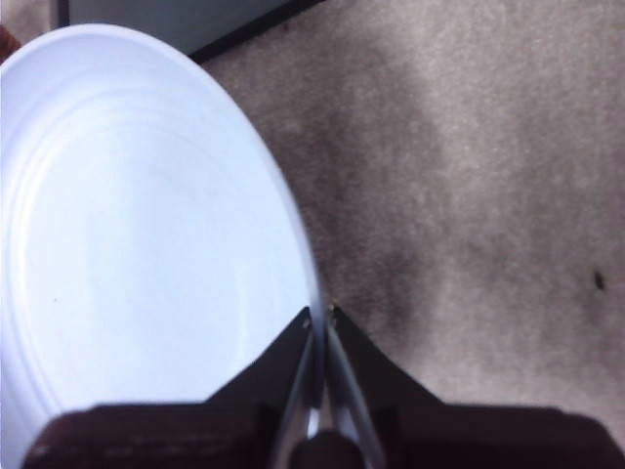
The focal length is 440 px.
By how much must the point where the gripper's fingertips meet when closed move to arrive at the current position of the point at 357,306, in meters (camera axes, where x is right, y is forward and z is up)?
(0.015, 0.058, -0.001)

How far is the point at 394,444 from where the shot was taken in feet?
0.20

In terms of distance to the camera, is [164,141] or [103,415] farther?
[164,141]

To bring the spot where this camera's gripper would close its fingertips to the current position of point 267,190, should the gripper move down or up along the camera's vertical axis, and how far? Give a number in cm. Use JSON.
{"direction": "up", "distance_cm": 4.4}

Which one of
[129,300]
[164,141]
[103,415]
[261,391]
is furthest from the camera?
[129,300]

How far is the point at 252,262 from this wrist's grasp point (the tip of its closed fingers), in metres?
0.05

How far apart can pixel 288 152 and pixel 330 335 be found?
0.12 metres

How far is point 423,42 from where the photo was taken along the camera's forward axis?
16.8 cm

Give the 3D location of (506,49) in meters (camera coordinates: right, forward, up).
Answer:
(0.063, 0.150, 0.063)

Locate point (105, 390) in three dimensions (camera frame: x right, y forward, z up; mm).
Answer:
(-97, 200, -71)

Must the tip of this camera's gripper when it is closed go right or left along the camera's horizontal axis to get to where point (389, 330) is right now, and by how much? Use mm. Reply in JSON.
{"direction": "right", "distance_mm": 26}

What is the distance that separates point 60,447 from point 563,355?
0.454 ft

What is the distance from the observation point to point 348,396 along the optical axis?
9.2 centimetres

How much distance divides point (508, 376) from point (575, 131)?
8.2cm

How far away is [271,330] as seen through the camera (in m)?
0.16

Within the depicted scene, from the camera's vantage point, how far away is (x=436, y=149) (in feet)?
0.54

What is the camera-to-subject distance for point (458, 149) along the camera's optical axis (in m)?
0.16

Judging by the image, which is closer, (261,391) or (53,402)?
(261,391)

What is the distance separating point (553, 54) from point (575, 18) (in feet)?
0.04

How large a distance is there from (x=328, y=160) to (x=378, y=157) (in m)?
0.02

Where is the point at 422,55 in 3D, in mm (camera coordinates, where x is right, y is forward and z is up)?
(39, 168, 68)

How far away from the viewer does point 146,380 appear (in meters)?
0.19

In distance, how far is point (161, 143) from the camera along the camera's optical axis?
0.17 meters

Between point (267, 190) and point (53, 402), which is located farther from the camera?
point (53, 402)

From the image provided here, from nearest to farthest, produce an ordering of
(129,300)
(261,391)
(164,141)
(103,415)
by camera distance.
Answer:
(103,415), (261,391), (164,141), (129,300)

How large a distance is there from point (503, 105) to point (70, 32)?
0.15m

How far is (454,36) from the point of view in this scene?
0.528 ft
